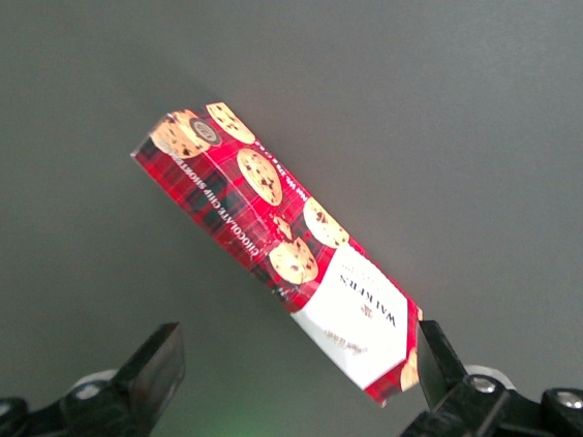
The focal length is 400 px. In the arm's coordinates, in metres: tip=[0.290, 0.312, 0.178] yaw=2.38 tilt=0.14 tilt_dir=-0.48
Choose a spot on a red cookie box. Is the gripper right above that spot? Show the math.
Red cookie box: pixel (201, 153)
Going straight down, the gripper lands at: (339, 214)
Gap right in the image ≈ -0.080 m
Gap up in the image ≈ 0.059 m
Image right, in the arm's axes = (cos(yaw), sin(yaw)) = (cos(2.38), sin(2.38)) = (-0.724, 0.690)
Image up, in the arm's axes = (-sin(yaw), cos(yaw)) = (-0.690, -0.724)
Move = gap right × image right + gap up × image up = -0.080 × (-0.724, 0.690) + 0.059 × (-0.690, -0.724) = (0.017, -0.098) m
Goal = tip + move = (0.290, 0.312) + (0.017, -0.098) = (0.307, 0.214) m
Distance to move = √(0.017² + (-0.098)²) = 0.099 m
Lined up (within 0.02 m)? 0.099 ≥ 0.02, so no
